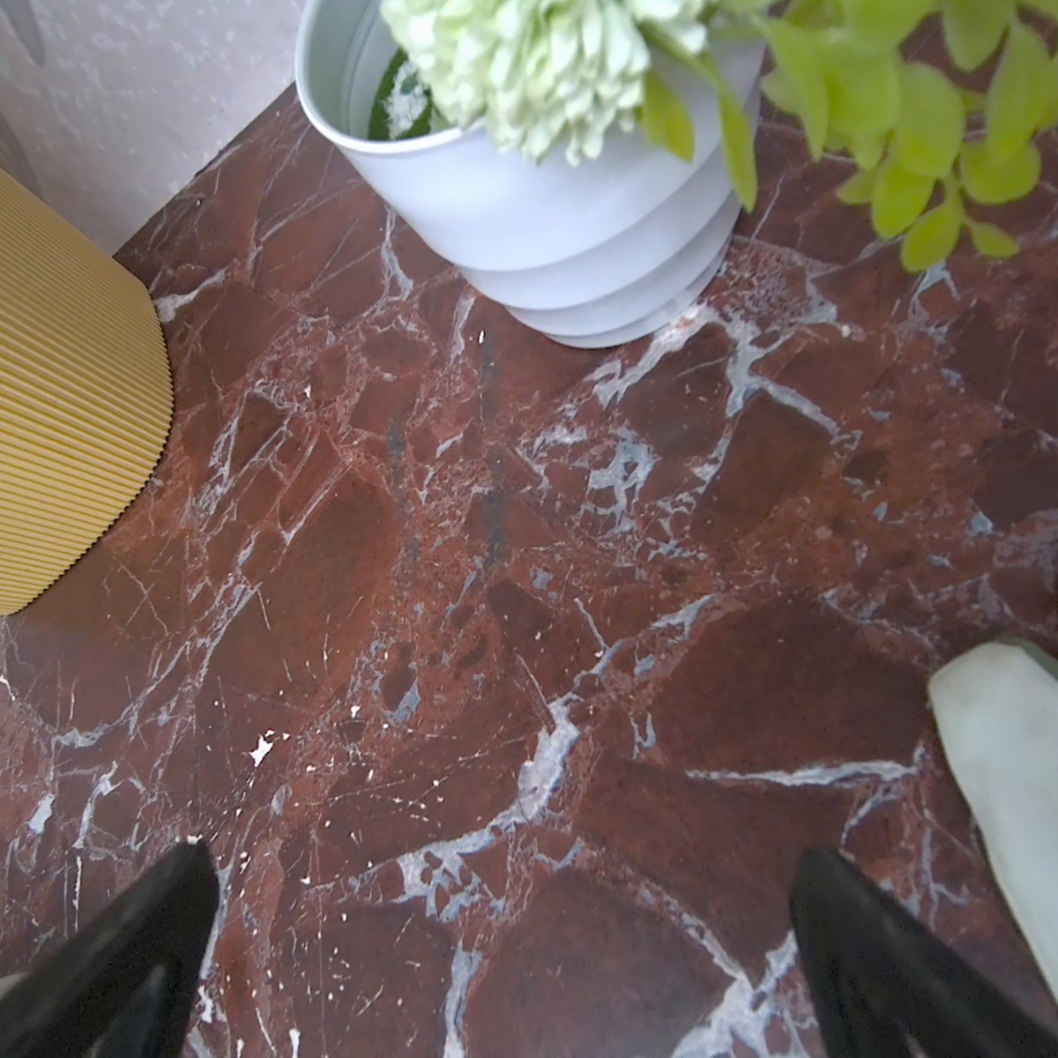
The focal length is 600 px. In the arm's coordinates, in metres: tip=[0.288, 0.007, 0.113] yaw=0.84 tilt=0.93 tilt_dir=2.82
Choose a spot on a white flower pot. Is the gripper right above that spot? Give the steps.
White flower pot: pixel (590, 244)
Where the gripper would land: (650, 825)
Offset right in the image ≈ 0.015 m, after correcting for the viewing angle (in raw pixels, the point is left of the landing spot)
Offset up in the image ≈ 0.144 m
Image right, in the arm's axes = (cos(yaw), sin(yaw)) = (cos(0.84), sin(0.84)) = (0.667, 0.745)
Image up, in the arm's axes = (-sin(yaw), cos(yaw)) = (-0.745, 0.667)
Move = offset right · image right + offset up · image up = 0.015 · (0.667, 0.745) + 0.144 · (-0.745, 0.667) = (-0.097, 0.107) m
New position = tip + move = (0.288, 0.007) + (-0.097, 0.107) = (0.191, 0.114) m
Distance to move = √((-0.097)² + 0.107²) = 0.144 m
Lined up (within 0.02 m)? 0.144 ≥ 0.02, so no
